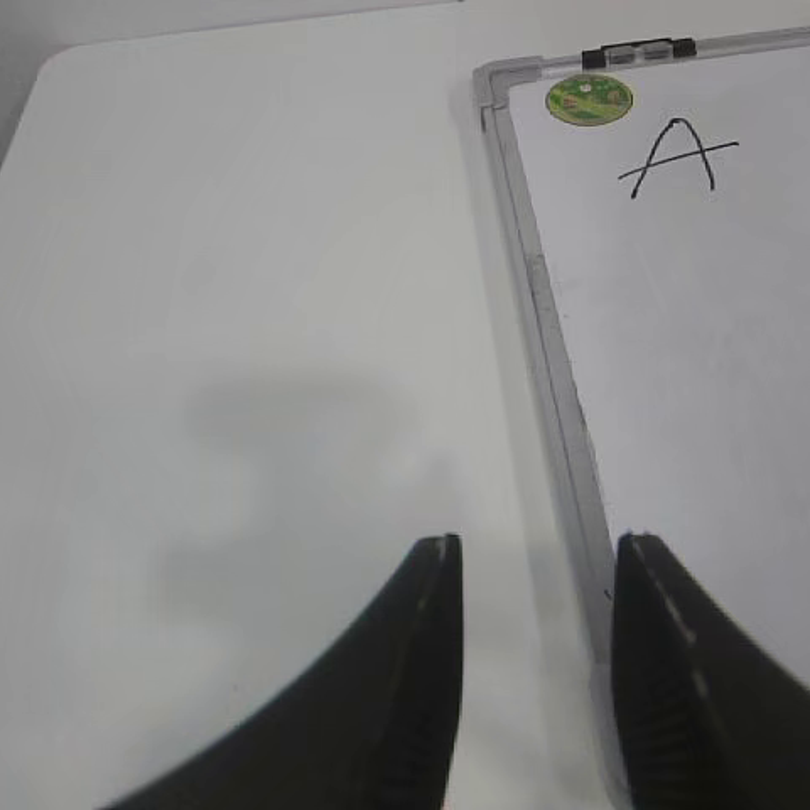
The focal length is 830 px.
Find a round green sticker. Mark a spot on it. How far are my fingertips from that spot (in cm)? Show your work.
Where the fingertips would meet: at (542, 622), depth ≈ 12.0 cm
Round green sticker: at (588, 100), depth ≈ 53.3 cm
Forward = object depth − fingertip depth = 53.3 − 12.0 = 41.3 cm
Right of the fingertips ≈ 3.9 cm
Down from the fingertips ≈ -21.3 cm
Straight-line distance = √(forward² + right² + down²) = √(41.3² + 3.9² + (-21.3)²) = 46.6 cm
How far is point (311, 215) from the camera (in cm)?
48.5
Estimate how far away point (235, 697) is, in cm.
31.5
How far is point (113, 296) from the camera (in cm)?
45.1
